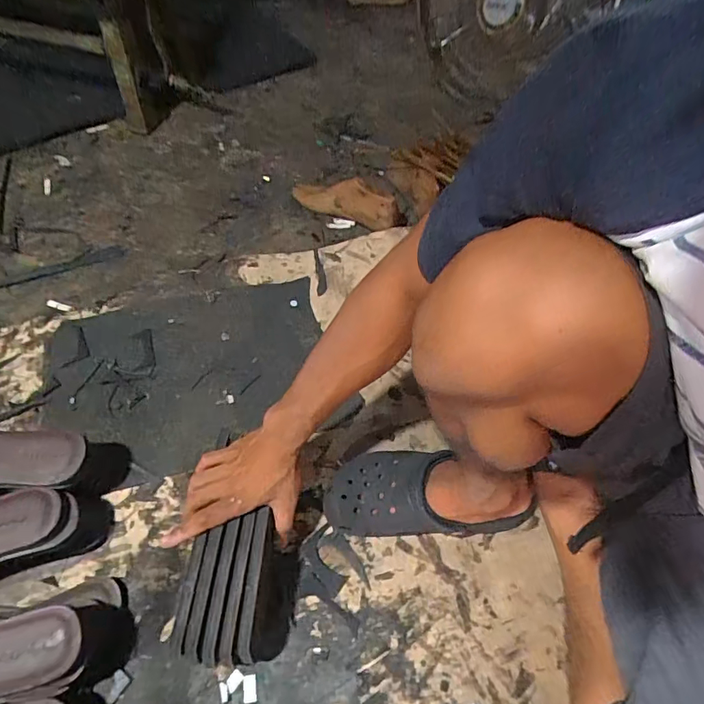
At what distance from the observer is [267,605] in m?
0.547

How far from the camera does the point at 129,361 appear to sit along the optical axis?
27.53 inches

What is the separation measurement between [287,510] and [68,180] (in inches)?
30.68

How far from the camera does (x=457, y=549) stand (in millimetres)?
583

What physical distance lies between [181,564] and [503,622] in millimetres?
387

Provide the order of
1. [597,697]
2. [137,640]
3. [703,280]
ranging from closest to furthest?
[703,280], [597,697], [137,640]

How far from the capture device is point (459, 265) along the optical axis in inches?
9.86

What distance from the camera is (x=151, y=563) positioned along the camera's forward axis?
0.559m

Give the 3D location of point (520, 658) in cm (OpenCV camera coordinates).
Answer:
(18.7, 33.9, 51.8)

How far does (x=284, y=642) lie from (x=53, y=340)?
53.6 cm

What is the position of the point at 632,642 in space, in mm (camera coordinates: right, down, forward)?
(246, 255, 412)

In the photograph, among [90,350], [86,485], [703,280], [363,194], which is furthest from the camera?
[363,194]

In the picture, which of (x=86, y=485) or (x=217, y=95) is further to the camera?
(x=217, y=95)

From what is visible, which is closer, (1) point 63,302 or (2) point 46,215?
(1) point 63,302

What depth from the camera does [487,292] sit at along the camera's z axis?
9.16 inches

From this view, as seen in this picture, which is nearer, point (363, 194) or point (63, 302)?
point (63, 302)

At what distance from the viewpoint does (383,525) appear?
57.3 centimetres

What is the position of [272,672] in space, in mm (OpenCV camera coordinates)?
(-87, 352, 516)

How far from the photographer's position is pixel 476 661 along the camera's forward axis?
0.519 m

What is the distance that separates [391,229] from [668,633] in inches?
27.31

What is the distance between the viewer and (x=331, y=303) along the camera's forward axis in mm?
798

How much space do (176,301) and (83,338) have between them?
5.73 inches

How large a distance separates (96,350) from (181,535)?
34.5 cm
